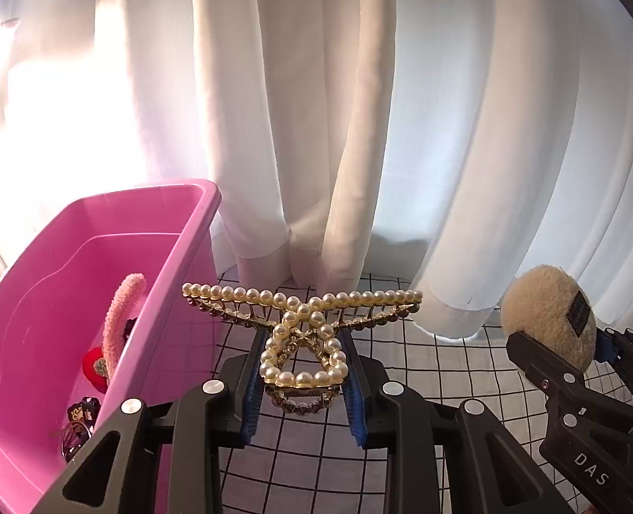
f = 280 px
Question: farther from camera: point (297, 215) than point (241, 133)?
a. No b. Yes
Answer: b

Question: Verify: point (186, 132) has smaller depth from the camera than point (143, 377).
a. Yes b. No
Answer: b

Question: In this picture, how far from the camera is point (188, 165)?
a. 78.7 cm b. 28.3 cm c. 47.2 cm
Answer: b

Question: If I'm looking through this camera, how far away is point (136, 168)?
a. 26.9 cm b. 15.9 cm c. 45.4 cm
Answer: a

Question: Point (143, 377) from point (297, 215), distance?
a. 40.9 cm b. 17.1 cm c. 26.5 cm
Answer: c

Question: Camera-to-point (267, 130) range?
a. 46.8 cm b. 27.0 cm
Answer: b

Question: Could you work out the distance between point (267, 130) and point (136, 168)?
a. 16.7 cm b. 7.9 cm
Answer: a

